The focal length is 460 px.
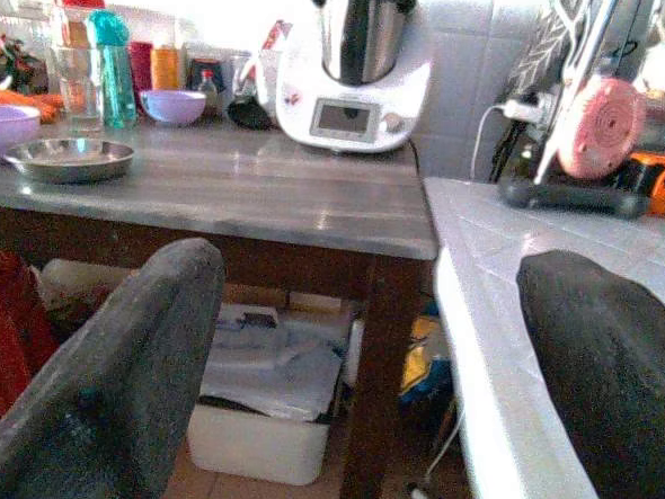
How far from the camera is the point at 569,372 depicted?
83 mm

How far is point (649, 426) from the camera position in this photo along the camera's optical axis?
0.06 metres

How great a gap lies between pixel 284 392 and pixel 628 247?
67.4 centimetres

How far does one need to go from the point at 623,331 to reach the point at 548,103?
88.9cm

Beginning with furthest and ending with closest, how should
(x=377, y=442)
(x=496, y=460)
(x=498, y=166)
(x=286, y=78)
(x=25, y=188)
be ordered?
(x=498, y=166)
(x=286, y=78)
(x=377, y=442)
(x=25, y=188)
(x=496, y=460)

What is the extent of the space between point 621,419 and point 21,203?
60.5cm

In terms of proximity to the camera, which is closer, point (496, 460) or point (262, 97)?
point (496, 460)

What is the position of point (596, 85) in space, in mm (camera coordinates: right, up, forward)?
(390, 243, 677)

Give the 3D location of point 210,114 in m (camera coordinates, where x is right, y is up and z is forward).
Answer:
(-0.299, 0.330, 1.117)

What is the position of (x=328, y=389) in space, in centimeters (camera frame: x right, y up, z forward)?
(-0.9, -29.7, 97.2)

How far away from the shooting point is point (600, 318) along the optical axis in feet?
0.24

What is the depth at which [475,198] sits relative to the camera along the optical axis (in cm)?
69.1

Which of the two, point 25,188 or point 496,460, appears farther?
point 25,188

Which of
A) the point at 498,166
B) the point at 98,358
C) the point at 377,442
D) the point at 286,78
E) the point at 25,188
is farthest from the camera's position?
the point at 498,166

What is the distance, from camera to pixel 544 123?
819 mm

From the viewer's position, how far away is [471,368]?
0.30 metres

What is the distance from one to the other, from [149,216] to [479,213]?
0.41 m

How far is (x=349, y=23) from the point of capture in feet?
2.68

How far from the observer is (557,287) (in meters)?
0.09

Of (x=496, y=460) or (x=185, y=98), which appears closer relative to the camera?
(x=496, y=460)

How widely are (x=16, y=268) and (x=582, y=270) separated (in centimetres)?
102.6

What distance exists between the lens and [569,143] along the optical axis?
69.4cm

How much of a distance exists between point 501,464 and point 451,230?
0.34 m
